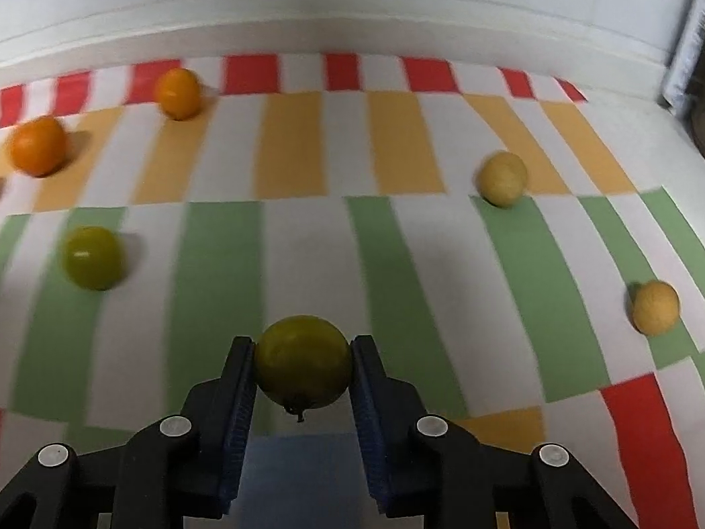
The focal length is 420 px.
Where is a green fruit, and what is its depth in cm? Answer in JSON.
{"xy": [301, 356], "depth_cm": 9.6}
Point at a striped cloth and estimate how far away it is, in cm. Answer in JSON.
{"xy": [316, 189], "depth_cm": 21.0}
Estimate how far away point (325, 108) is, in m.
0.263
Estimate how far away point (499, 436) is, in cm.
12.4
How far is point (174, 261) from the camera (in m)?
0.179
